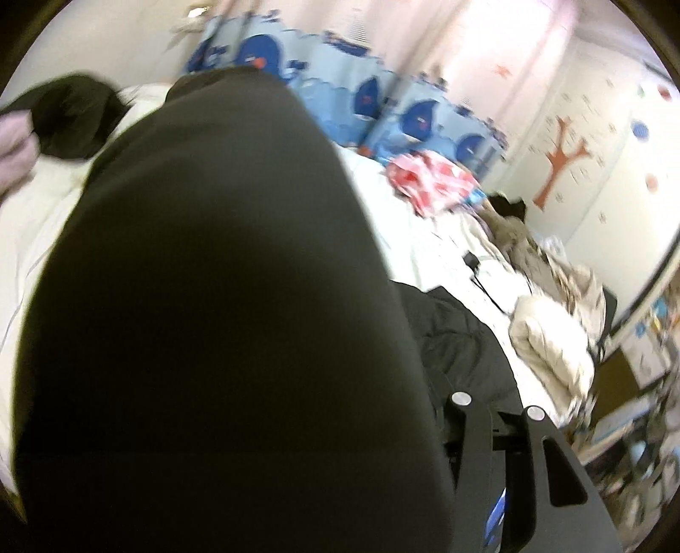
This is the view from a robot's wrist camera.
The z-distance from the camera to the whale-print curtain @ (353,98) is 92cm.
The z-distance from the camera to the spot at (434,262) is 61cm.
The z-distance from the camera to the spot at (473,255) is 75cm.
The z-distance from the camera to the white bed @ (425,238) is 69cm.
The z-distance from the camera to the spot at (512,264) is 85cm.
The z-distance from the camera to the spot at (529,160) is 128cm.
